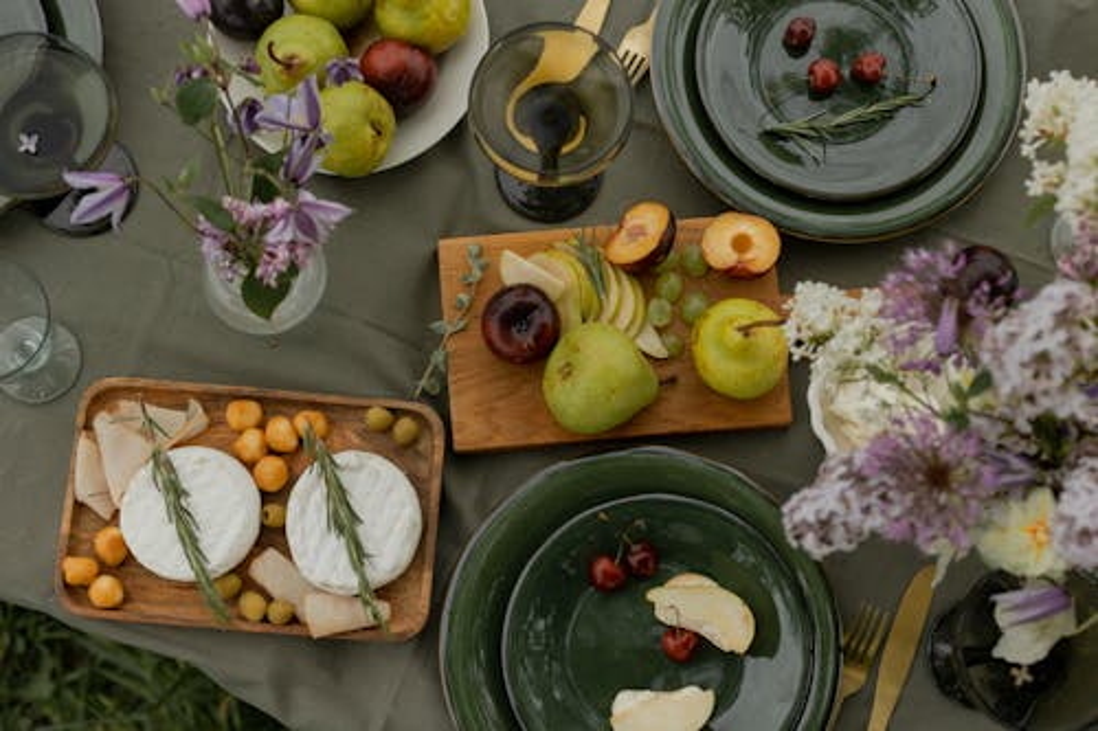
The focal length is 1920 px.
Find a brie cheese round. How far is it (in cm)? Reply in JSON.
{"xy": [374, 530], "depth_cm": 134.4}
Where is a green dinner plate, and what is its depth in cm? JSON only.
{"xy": [626, 633], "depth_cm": 136.1}
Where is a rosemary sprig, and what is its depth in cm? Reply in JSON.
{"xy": [181, 516], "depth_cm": 130.7}
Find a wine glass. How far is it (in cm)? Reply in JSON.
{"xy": [550, 117], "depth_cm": 138.1}
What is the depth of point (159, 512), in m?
1.341
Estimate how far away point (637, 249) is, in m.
1.363
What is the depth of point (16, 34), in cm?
132.0
